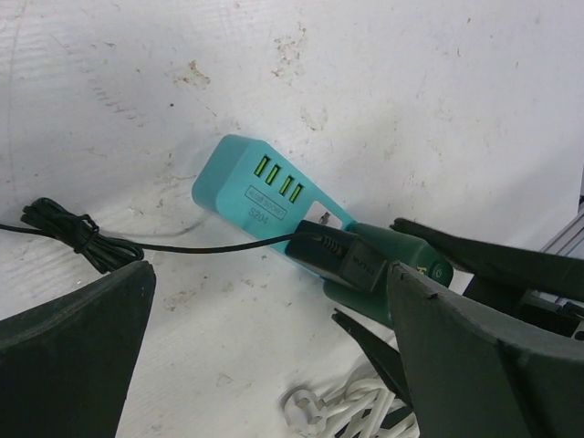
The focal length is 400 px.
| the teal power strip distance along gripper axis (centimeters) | 7 |
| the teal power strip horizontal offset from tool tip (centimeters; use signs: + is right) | -1 |
